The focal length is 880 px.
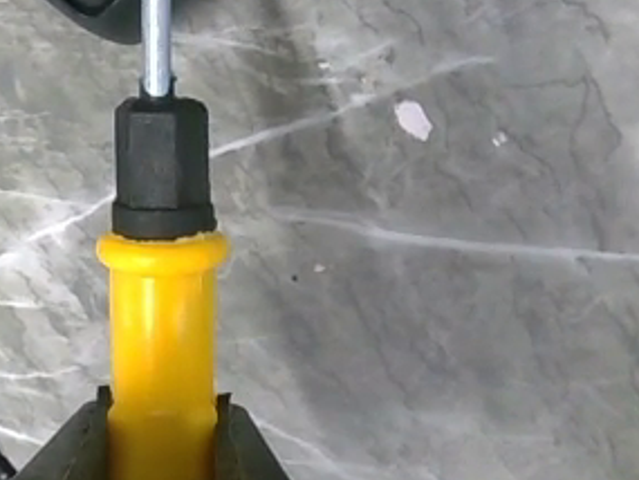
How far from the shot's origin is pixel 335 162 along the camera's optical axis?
167 millimetres

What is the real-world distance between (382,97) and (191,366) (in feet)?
0.202

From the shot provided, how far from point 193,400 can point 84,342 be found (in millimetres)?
87

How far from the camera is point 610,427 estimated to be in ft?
0.663

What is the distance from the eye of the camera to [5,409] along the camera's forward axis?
222mm

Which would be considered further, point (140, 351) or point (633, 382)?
point (633, 382)

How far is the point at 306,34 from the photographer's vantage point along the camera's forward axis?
15.3cm

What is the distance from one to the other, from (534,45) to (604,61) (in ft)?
0.037

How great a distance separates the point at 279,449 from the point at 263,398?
0.019 m

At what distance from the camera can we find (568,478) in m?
0.214

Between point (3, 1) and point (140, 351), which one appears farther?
point (3, 1)

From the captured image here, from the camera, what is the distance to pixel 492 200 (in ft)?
0.555

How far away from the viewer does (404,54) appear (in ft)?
0.503

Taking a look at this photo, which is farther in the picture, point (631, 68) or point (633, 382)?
point (633, 382)

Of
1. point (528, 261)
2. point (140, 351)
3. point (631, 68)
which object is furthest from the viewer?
point (528, 261)

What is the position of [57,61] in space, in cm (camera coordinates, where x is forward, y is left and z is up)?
(16.0, 4.8, 3.3)

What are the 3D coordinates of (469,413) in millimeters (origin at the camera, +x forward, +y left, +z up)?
(204, -33, -40)

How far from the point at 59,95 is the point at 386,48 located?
0.061m

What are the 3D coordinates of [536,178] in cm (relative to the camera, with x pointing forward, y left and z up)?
(16.6, -3.8, 1.1)

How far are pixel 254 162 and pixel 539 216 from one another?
53mm

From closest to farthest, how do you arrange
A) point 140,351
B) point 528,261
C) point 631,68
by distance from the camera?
point 140,351
point 631,68
point 528,261

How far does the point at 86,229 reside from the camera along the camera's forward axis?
7.19 inches

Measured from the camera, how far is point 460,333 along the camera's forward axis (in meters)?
0.190
